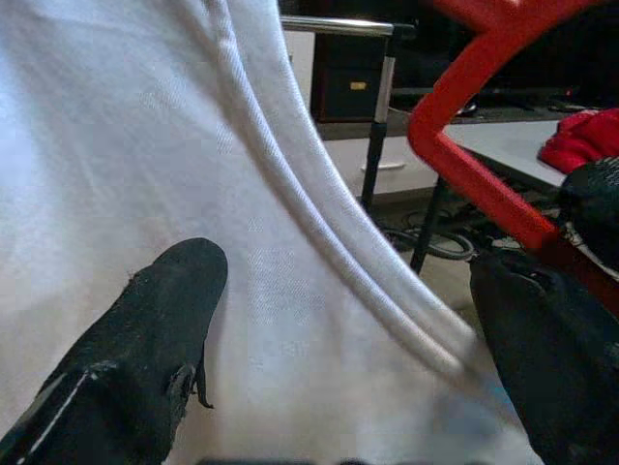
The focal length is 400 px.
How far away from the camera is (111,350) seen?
0.058m

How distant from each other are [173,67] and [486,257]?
93mm

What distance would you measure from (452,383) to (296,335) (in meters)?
0.042

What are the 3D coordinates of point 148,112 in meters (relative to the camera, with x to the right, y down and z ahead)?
(-0.046, -0.033, 0.109)

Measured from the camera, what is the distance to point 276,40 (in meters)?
0.093

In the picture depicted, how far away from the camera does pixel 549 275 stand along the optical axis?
3.02 inches

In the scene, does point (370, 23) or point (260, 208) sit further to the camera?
point (370, 23)

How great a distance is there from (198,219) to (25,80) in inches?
2.48

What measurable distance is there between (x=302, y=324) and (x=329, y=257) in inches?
0.85

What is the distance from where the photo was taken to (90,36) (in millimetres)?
105

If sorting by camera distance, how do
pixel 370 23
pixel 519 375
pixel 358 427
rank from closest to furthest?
pixel 519 375 → pixel 358 427 → pixel 370 23

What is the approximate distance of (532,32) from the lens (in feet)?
0.266

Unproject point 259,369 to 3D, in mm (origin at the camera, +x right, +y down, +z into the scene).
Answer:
(-15, 39, 112)

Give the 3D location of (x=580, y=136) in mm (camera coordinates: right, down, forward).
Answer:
(502, -180, 735)

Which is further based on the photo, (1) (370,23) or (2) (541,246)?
(1) (370,23)

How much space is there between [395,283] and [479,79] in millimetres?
51

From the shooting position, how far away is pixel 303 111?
0.095 m

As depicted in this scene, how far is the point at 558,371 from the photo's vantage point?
6.8cm

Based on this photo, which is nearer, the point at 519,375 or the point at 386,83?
the point at 519,375

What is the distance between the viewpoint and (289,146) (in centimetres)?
9.7

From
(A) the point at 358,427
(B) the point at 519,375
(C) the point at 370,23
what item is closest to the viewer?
(B) the point at 519,375

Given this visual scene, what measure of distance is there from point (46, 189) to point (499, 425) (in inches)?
5.58

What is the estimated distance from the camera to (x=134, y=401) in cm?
6.0
